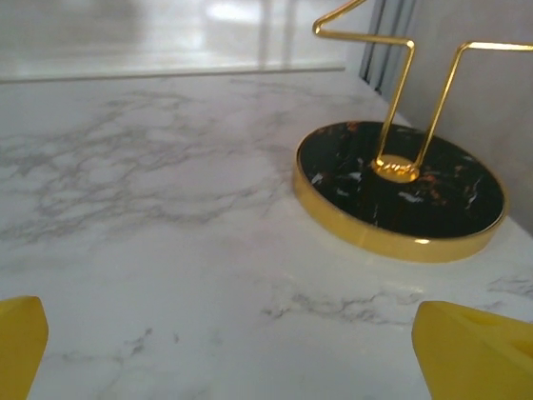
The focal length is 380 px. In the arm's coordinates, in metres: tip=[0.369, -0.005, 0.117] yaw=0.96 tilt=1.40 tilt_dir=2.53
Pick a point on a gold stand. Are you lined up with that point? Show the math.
Gold stand: at (400, 189)
Going straight down, the gripper lands: below the image
Error right in the image ≈ 0.126 m
Error up in the image ≈ 0.167 m
Image right, in the arm's axes = (cos(yaw), sin(yaw)) = (cos(0.96), sin(0.96)) = (0.574, 0.819)
Image up, in the arm's axes = (-sin(yaw), cos(yaw)) = (-0.819, 0.574)
Move = error right × image right + error up × image up = 0.126 × (0.574, 0.819) + 0.167 × (-0.819, 0.574) = (-0.064, 0.199) m
Goal = tip + move = (0.369, -0.005) + (-0.064, 0.199) = (0.305, 0.194) m
Length of the move = √((-0.064)² + 0.199²) = 0.209 m
Lined up (within 0.02 m)? 0.209 ≥ 0.02, so no
